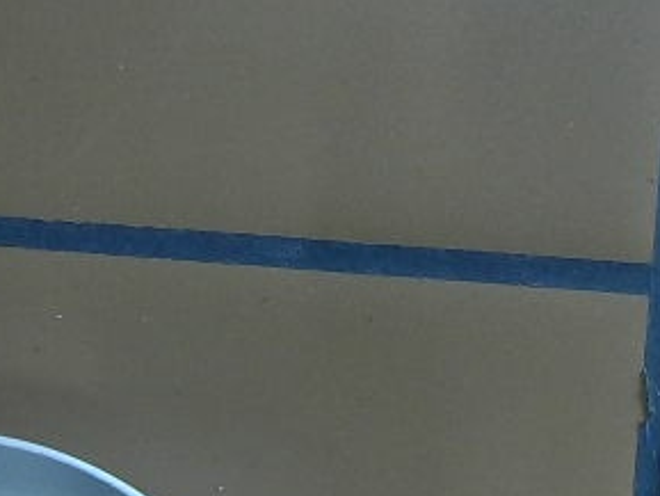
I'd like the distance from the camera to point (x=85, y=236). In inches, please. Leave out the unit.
14.0

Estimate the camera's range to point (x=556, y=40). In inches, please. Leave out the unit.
13.2

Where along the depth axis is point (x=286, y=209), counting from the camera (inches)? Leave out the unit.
13.6

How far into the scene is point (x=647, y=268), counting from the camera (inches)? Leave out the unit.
12.7

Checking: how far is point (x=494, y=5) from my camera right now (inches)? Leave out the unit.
13.4

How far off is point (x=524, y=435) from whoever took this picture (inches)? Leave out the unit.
12.7

